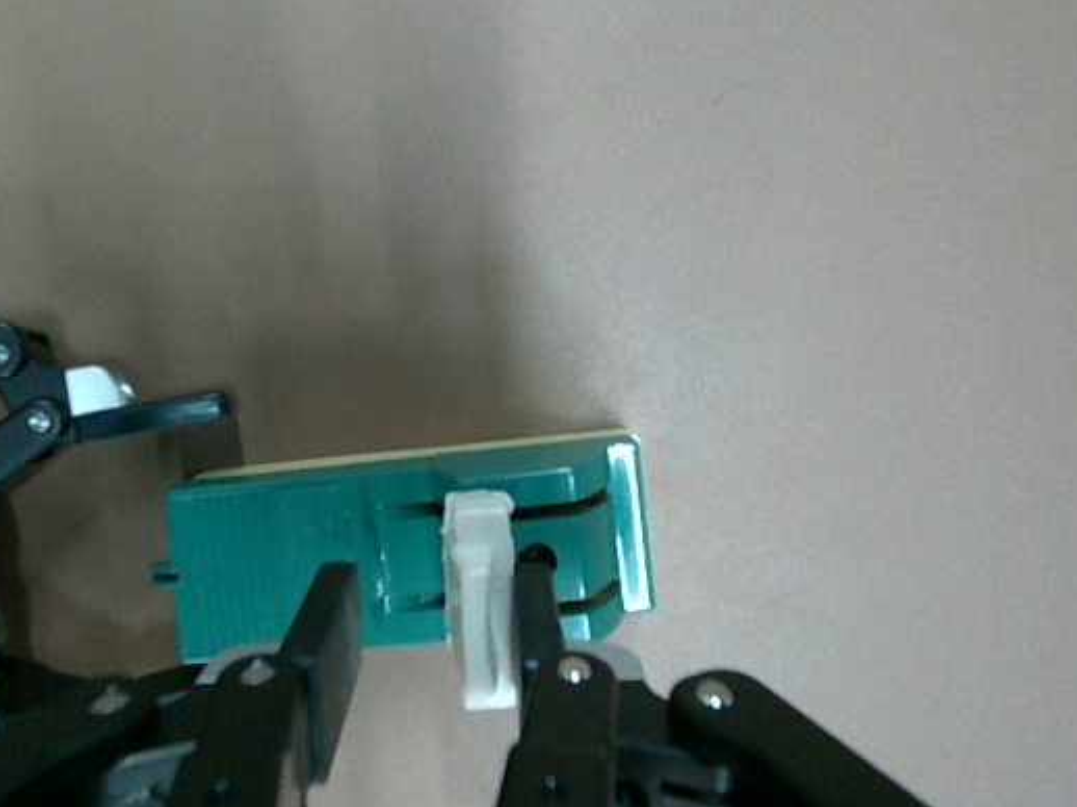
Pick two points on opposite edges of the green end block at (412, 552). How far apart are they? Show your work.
Physical size ≈ 12.2 cm
Endpoints: (157, 578), (645, 530)
Size in pixels = √((645 - 157)² + (578 - 530)²) = 490 px
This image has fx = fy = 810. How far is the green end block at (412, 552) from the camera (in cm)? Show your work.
Distance = focal length × physical size / size in pixels = 810 × 12.2 / 490 = 20.2 cm
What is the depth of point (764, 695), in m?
0.110
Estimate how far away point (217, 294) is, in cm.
22.9
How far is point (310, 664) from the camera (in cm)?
12.8
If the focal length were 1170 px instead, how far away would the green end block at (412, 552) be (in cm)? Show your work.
Distance = focal length × physical size / size in pixels = 1170 × 12.2 / 490 = 29.1 cm
